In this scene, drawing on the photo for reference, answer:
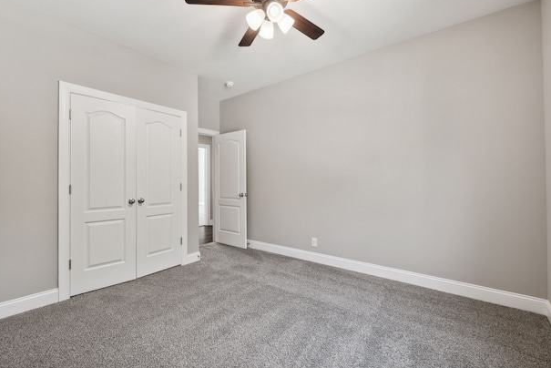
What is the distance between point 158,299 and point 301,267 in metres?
1.80

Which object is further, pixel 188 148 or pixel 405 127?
pixel 188 148

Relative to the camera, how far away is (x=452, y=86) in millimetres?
2639

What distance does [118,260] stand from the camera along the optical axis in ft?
9.29

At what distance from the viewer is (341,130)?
341cm

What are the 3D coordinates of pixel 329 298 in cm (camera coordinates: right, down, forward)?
(54, 116, 253)

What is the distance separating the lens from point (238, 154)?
437 cm

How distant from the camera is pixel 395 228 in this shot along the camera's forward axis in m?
3.00

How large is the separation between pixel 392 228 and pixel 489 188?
1003 mm

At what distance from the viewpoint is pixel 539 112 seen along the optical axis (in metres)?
2.27

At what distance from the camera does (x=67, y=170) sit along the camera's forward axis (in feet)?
8.04

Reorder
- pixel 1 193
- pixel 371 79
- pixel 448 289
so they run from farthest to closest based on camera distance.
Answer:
pixel 371 79 > pixel 448 289 > pixel 1 193

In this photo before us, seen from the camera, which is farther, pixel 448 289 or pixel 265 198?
pixel 265 198

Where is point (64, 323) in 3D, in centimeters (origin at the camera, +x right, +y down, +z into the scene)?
(-175, 116, 202)

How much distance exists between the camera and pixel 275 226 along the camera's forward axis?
13.5 feet

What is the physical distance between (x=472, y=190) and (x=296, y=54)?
2.53 meters

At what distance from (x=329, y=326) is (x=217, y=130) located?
3.89 meters

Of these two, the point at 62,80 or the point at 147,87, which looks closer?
the point at 62,80

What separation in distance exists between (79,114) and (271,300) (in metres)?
2.75

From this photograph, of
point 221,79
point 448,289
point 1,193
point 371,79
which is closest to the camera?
point 1,193

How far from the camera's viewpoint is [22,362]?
157 centimetres

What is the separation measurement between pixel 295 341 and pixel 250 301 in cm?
71

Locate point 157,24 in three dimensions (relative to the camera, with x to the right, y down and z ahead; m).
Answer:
(-1.24, -1.66, 2.53)
